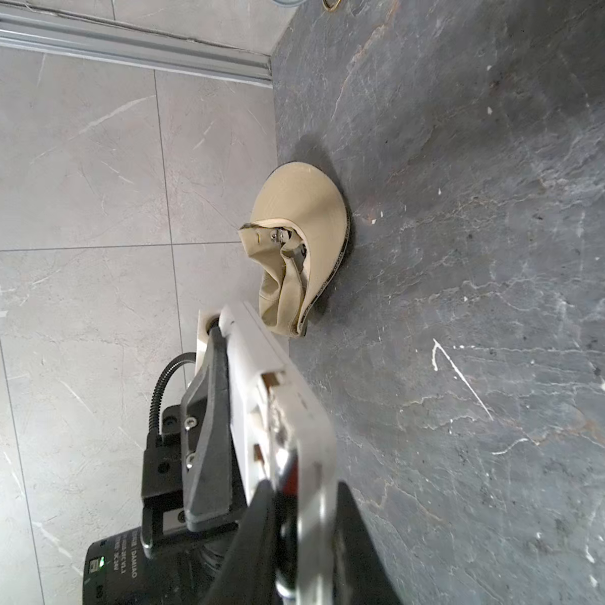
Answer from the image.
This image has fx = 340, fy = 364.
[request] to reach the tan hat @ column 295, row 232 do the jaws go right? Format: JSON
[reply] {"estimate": false}
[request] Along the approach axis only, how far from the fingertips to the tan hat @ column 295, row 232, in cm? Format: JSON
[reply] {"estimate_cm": 40}
